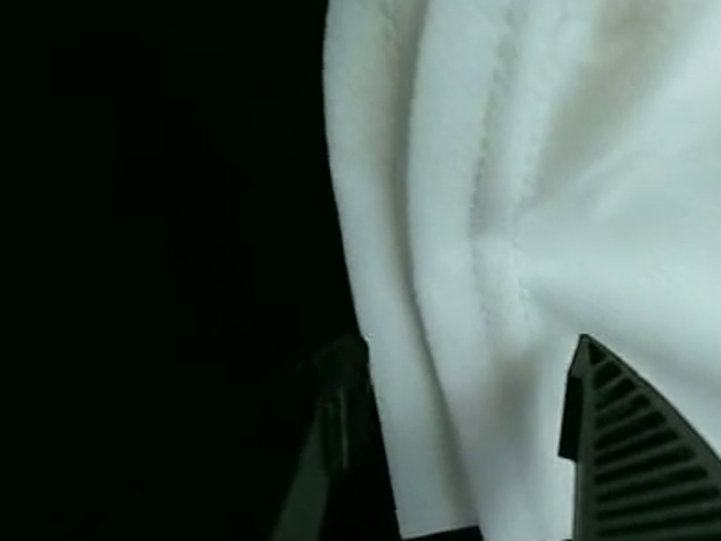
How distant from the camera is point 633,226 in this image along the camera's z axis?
0.433 feet

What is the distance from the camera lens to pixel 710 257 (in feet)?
0.432

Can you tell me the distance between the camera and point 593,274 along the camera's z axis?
13.3 cm

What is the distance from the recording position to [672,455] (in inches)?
3.92
